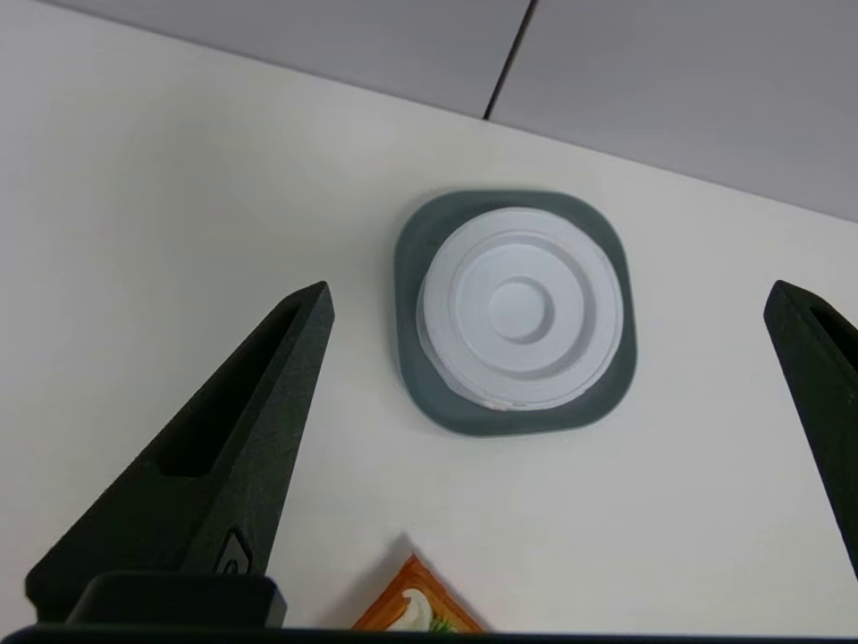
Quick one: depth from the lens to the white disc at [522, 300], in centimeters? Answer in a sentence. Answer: The white disc at [522, 300] has a depth from the camera of 31.8 centimeters.
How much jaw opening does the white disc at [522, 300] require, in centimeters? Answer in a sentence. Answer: To grasp the white disc at [522, 300], the gripper must open about 11.3 centimeters.
